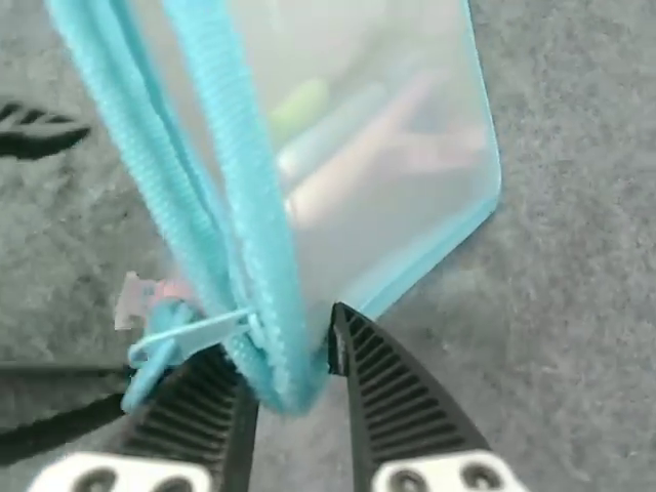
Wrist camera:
1. How far into the scene is point (306, 446), counting from the camera?
(1) 8.9 inches
(2) 4.6 inches
(3) 17.5 inches
(4) 2.3 inches
1
2. Where along the depth axis is point (85, 350), counting from the camera?
(1) 3.0 inches
(2) 8.4 inches
(3) 5.1 inches
(4) 1.8 inches
2
3. When you look at this photo, can you tell me which of the two, point (265, 289) or point (479, 139), is positioned farther away from the camera that took it?
(1) point (265, 289)
(2) point (479, 139)
2
4. Estimate how far point (265, 289) lies from point (479, 139) in the physical scene.
(1) 6.7 inches
(2) 25.4 inches
(3) 3.5 inches
(4) 13.1 inches
1
5. Depth estimate for point (376, 264), please.
(1) 7.7 inches
(2) 4.4 inches
(3) 13.6 inches
(4) 24.1 inches
1
6. What's the camera's distance to point (432, 154)?
(1) 3.9 inches
(2) 8.2 inches
2
